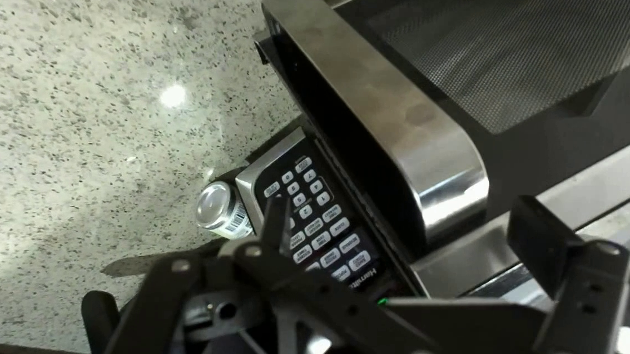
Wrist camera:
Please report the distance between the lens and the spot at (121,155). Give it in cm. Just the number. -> 38.1
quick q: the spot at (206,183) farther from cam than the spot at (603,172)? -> yes
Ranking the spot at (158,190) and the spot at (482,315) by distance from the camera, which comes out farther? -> spot at (158,190)
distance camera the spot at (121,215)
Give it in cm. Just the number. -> 42.7
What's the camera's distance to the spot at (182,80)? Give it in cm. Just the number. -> 35.4
